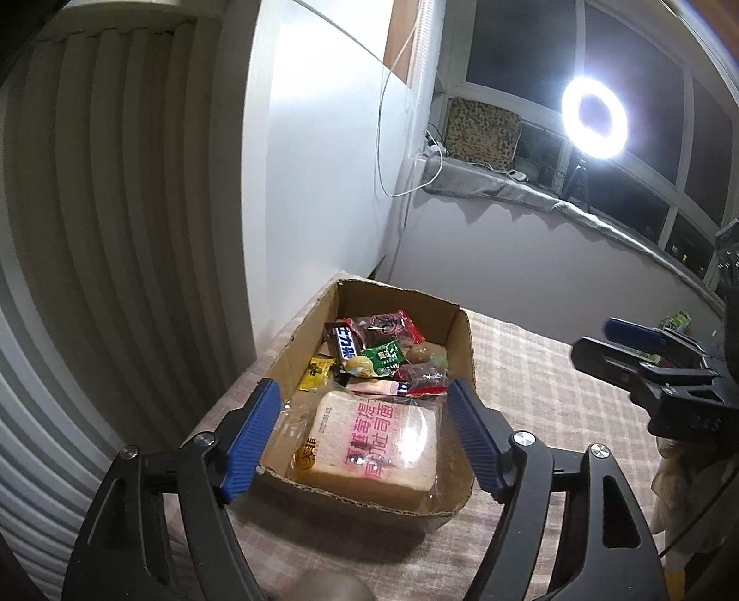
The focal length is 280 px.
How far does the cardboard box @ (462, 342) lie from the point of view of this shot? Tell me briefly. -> The cardboard box @ (462, 342) lies at roughly 30.6 cm from the camera.
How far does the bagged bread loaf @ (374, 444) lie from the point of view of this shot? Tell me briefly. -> The bagged bread loaf @ (374, 444) lies at roughly 19.7 cm from the camera.
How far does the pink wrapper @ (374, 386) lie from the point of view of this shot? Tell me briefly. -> The pink wrapper @ (374, 386) lies at roughly 26.1 cm from the camera.
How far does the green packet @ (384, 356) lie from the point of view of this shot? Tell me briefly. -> The green packet @ (384, 356) lies at roughly 30.1 cm from the camera.
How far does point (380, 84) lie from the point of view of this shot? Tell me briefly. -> Point (380, 84) lies at roughly 39.8 cm from the camera.
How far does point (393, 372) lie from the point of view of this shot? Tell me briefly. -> Point (393, 372) lies at roughly 29.4 cm from the camera.
